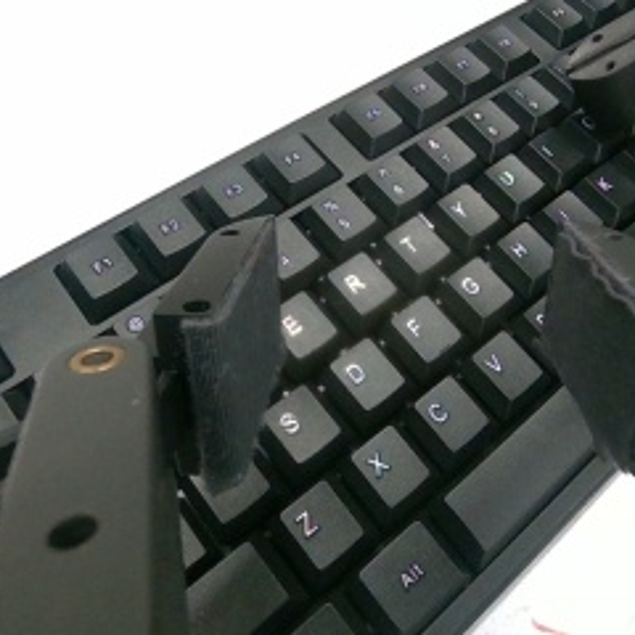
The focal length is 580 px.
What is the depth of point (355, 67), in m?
0.206
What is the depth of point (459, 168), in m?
0.162
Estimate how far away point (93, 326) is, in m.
0.133
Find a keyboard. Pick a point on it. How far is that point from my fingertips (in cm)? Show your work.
Where the fingertips would meet: at (401, 292), depth ≈ 10.8 cm
Keyboard: at (424, 461), depth ≈ 12.9 cm
Ahead = object depth - fingertip depth = 12.9 - 10.8 = 2.1 cm
Right of the fingertips ≈ 0.6 cm
Down from the fingertips ≈ 3.7 cm
Total distance = sqrt(ahead^2 + right^2 + down^2) = sqrt(2.1^2 + 0.6^2 + 3.7^2) = 4.3 cm
